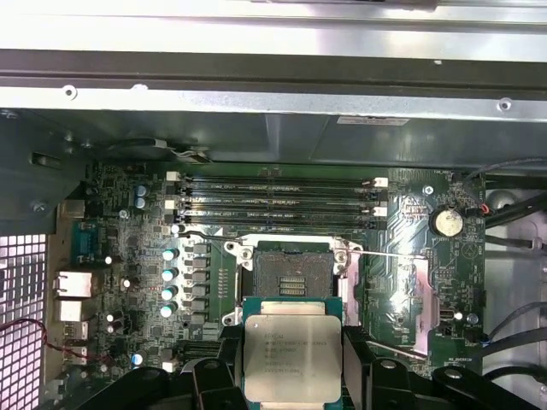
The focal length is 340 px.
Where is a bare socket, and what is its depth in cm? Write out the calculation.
Location: (291, 273)
Opposite edges: (255, 273), (332, 274)
Size in pixels = sqrt((332 - 255)**2 + (274 - 273)**2) = 77 px
Actual size ~ 5.7 cm
Depth = focal length * actual size / size in pixels = 340 * 5.7 / 77 = 25.2 cm
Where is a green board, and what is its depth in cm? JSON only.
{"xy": [124, 256], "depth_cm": 25.7}
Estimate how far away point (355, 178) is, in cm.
25.3
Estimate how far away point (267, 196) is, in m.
0.254
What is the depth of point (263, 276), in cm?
25.1
